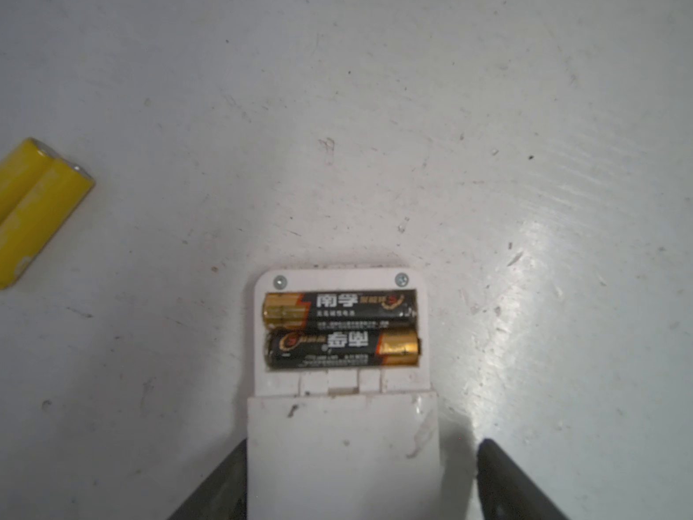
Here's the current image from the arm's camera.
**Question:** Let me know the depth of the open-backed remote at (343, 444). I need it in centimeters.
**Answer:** Approx. 7.9 cm.

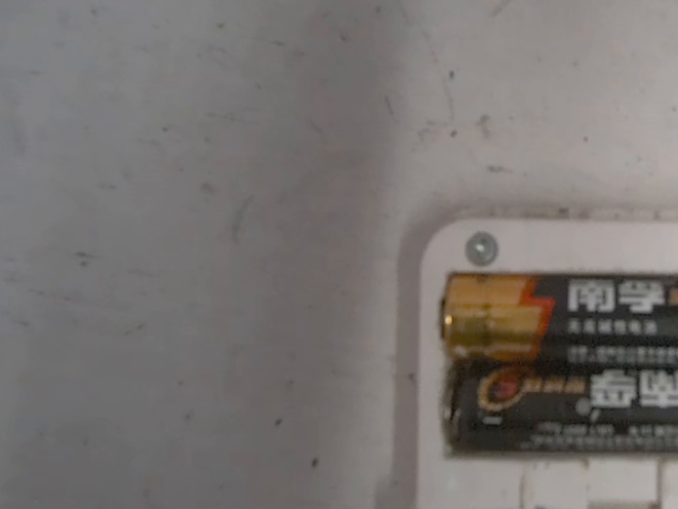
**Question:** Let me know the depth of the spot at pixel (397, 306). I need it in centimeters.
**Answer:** Approx. 10.3 cm.

